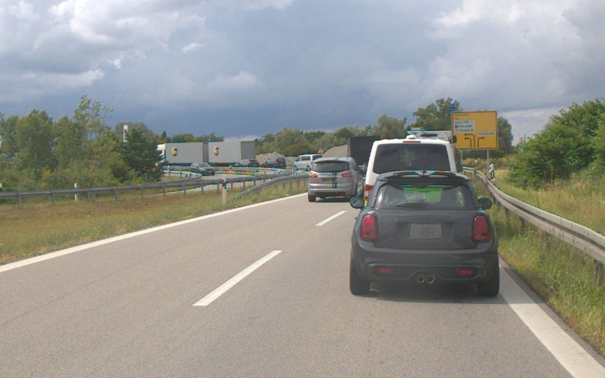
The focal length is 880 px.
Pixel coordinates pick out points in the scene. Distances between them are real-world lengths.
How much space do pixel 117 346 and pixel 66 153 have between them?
7354 centimetres

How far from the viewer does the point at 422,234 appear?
10.0 meters

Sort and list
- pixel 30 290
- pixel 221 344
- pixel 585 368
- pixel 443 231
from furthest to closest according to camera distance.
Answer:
1. pixel 30 290
2. pixel 443 231
3. pixel 221 344
4. pixel 585 368

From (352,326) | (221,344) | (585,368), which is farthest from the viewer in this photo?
(352,326)

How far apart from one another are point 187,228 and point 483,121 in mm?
61127

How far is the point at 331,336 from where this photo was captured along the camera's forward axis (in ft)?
25.8

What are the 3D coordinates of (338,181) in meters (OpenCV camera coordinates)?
(1.32, -0.28, 32.18)

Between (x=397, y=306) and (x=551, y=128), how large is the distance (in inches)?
1914

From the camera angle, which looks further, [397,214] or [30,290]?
[30,290]

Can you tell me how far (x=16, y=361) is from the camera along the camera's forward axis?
6929mm

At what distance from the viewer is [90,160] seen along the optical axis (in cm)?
8022

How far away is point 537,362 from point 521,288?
13.4 ft

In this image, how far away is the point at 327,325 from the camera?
8.32 metres

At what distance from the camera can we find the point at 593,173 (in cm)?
4771

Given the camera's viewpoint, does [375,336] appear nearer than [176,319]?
Yes

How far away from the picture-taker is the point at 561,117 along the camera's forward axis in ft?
197

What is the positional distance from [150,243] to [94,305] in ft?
24.0

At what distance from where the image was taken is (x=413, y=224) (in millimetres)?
10008

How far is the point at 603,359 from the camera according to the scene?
693 cm

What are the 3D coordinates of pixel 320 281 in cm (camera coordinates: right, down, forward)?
(24, 115, 1163)

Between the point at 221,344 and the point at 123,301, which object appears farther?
the point at 123,301

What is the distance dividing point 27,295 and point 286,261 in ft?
14.6

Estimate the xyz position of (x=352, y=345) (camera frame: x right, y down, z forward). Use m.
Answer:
(0.43, 1.28, 7.60)
